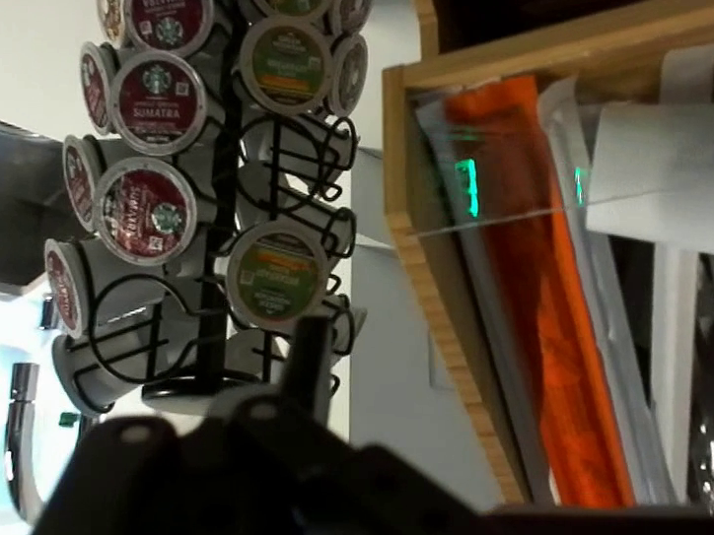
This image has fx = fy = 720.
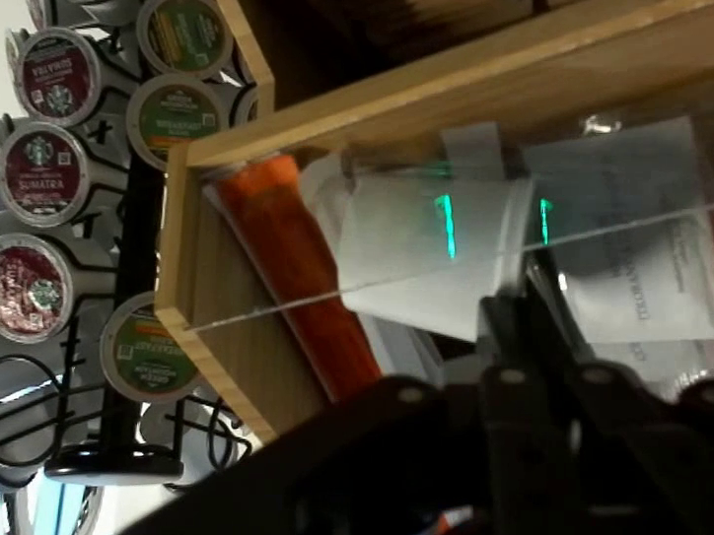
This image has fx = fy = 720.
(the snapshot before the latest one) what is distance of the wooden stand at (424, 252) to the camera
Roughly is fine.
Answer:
The wooden stand at (424, 252) sits about 21cm away.
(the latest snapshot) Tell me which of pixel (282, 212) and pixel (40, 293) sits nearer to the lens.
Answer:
Pixel (282, 212) is closer to the camera.
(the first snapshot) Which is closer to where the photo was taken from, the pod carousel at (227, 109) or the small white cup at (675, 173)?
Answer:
The small white cup is nearer.
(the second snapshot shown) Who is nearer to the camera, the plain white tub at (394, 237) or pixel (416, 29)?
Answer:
That's the plain white tub at (394, 237).
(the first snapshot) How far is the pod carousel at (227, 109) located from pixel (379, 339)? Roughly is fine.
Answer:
Approximately 41cm.
